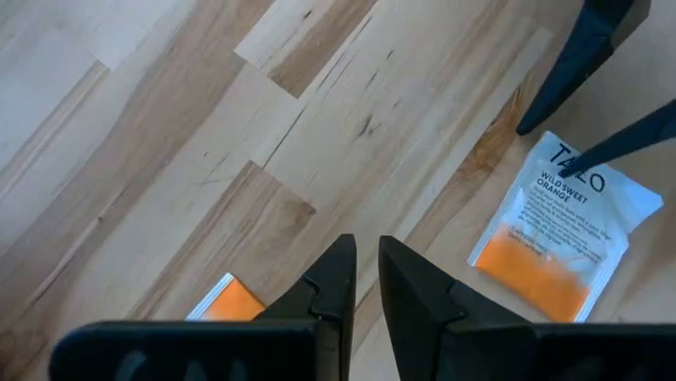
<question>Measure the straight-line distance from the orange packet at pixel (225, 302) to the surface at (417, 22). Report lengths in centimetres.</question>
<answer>17.3</answer>
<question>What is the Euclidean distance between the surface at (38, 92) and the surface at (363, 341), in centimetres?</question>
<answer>20.9</answer>
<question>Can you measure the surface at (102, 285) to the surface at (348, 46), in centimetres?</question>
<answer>17.3</answer>
